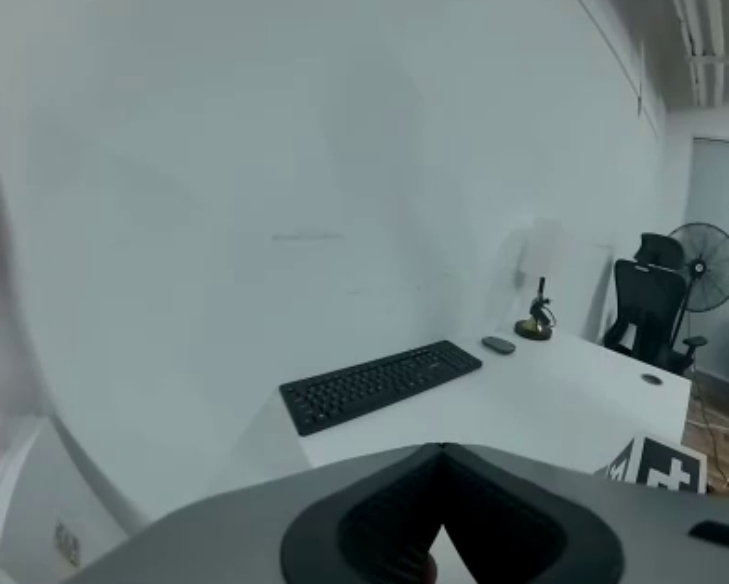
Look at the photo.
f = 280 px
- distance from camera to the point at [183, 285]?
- 43.6 cm
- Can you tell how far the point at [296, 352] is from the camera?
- 55.1 cm
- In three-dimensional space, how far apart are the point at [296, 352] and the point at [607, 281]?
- 179.3 cm
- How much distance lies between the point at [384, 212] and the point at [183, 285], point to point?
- 38.0 cm
